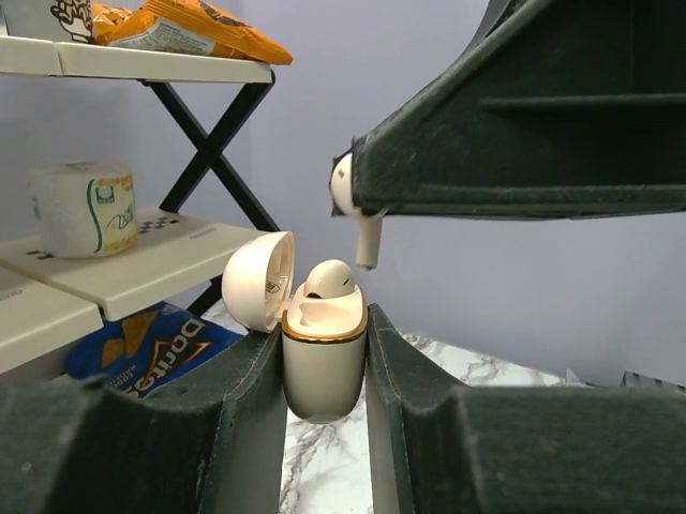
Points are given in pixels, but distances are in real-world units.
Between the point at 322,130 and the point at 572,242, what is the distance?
0.468 m

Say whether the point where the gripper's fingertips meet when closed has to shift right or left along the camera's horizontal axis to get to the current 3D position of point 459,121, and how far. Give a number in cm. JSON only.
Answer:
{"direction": "right", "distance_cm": 3.0}

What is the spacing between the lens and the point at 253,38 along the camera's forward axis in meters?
0.440

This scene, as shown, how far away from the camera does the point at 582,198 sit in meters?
0.093

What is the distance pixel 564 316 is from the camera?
671 millimetres

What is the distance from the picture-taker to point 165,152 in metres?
0.691

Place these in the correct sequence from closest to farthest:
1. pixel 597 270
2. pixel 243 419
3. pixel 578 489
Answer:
pixel 578 489, pixel 243 419, pixel 597 270

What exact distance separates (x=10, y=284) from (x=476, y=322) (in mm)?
663

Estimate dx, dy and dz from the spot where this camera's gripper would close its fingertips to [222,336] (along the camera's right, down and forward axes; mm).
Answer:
(-157, 80, 404)

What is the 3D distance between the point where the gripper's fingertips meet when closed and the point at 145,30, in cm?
36.6

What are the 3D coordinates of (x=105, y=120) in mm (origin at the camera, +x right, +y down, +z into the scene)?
(-347, -204, 599)

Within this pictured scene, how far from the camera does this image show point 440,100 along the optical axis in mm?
88

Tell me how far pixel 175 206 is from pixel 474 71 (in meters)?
0.617

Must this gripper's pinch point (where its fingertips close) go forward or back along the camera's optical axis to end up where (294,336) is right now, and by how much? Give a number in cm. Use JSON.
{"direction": "back", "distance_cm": 4.6}

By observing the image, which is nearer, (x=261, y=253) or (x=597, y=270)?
(x=261, y=253)

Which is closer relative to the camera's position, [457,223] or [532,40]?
[532,40]

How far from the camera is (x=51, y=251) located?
0.463 metres

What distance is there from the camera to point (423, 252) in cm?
75.7

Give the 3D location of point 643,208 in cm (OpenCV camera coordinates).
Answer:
(6.6, -1.2, 9.2)

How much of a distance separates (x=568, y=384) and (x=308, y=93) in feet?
2.179

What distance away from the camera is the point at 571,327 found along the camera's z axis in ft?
2.202

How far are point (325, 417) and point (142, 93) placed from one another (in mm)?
680

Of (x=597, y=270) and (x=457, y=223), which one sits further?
(x=457, y=223)

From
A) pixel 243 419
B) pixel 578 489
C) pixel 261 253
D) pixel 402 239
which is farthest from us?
pixel 402 239

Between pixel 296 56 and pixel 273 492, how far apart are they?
0.784 meters

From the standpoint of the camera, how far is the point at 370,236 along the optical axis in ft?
0.365

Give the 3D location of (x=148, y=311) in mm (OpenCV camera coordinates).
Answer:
(-294, 73, 623)
